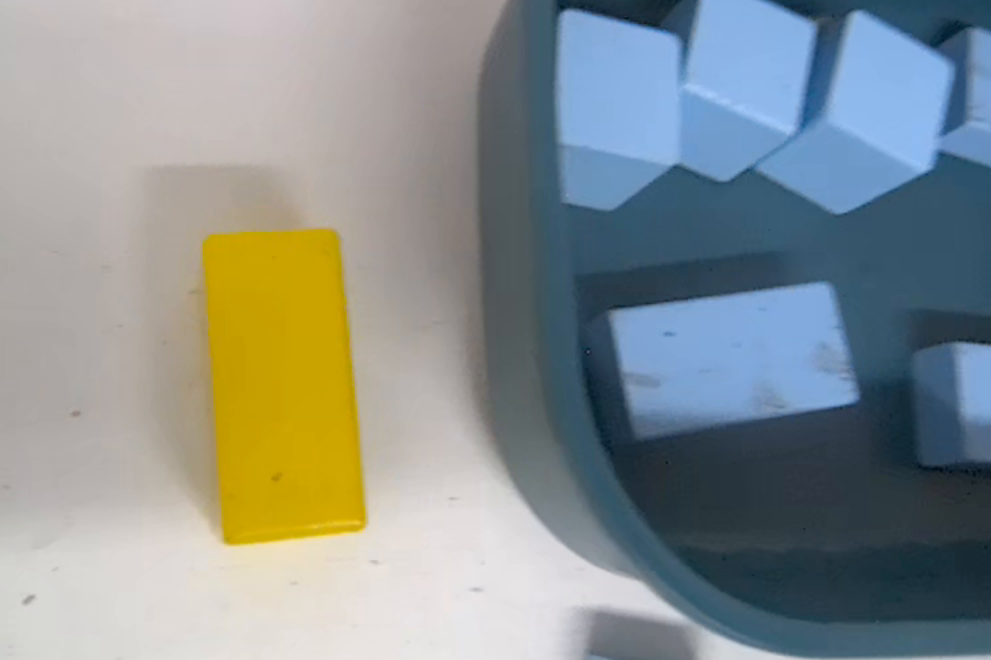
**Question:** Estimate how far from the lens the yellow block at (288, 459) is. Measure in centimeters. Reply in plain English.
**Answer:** The camera is 17.2cm from the yellow block at (288, 459).

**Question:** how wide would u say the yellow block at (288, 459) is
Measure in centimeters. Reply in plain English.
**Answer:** 2.7cm, roughly.

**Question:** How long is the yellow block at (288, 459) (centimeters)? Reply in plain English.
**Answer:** Roughly 5.6cm.

